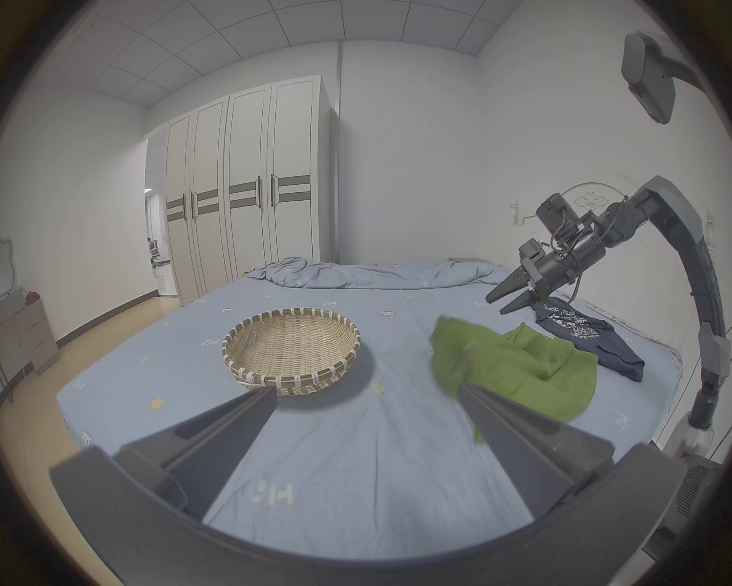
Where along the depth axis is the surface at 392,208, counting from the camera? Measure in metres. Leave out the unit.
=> 1.789
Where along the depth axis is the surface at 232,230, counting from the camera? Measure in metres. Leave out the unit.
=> 1.348
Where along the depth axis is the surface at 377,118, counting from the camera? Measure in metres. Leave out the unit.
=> 1.493
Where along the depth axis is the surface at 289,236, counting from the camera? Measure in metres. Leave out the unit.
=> 1.386
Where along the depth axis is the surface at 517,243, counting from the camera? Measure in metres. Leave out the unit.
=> 1.288
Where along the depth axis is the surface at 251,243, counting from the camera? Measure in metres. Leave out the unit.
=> 1.395
